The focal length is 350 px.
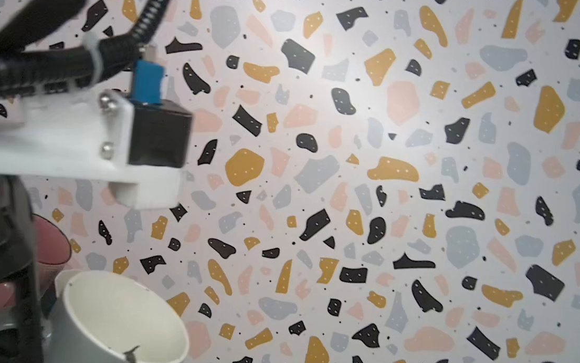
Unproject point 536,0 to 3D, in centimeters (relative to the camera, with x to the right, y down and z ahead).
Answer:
(35.7, -24.9, 62.4)

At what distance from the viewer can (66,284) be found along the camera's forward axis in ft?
0.575

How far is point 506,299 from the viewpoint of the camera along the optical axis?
618 millimetres

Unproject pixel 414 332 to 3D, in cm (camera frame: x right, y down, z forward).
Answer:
(19.6, 23.3, 61.1)

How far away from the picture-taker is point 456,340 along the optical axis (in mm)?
614

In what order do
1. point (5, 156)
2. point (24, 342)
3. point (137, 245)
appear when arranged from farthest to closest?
point (137, 245) > point (24, 342) > point (5, 156)

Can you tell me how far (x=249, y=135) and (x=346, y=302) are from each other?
0.307 metres

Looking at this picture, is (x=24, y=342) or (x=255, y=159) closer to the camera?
(x=24, y=342)

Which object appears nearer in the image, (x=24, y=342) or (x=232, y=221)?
(x=24, y=342)

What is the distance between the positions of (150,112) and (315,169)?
0.466 metres

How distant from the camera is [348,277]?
1.988 ft

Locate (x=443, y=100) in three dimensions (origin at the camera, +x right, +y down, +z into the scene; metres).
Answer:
(0.230, -0.116, 0.614)

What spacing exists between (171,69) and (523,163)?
57.2 centimetres

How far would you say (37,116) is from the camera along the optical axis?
125mm

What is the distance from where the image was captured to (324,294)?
60.4 centimetres

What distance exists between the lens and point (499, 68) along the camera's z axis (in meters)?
0.620

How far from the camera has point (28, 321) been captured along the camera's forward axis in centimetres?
14.2

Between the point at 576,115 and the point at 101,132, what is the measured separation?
27.42 inches

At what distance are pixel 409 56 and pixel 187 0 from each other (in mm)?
367

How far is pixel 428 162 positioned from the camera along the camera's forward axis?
0.612m

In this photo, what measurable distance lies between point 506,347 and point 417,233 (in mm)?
216

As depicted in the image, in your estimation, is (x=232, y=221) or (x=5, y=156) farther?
(x=232, y=221)

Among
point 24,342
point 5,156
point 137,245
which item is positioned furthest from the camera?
point 137,245
